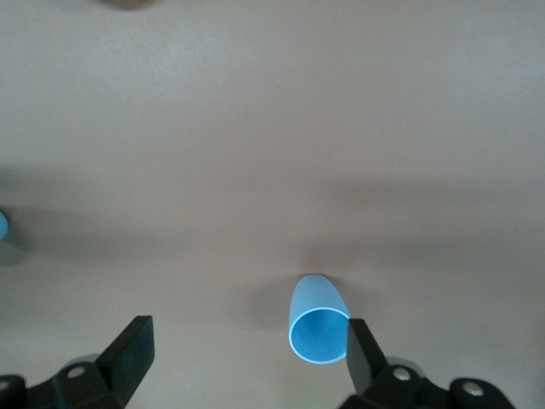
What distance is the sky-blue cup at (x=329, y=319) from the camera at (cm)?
44.9cm.
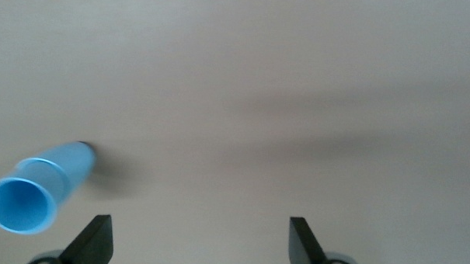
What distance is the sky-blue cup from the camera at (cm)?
39.7cm.
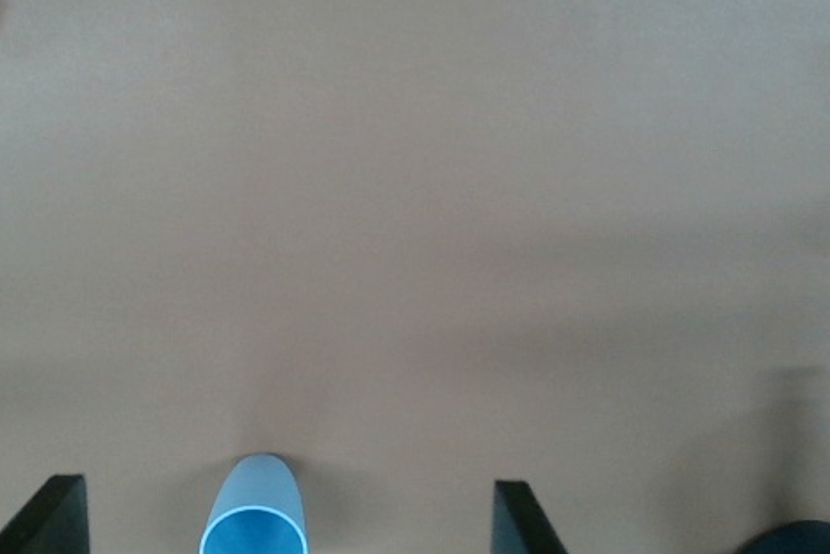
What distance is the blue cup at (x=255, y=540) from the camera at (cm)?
56.6cm.
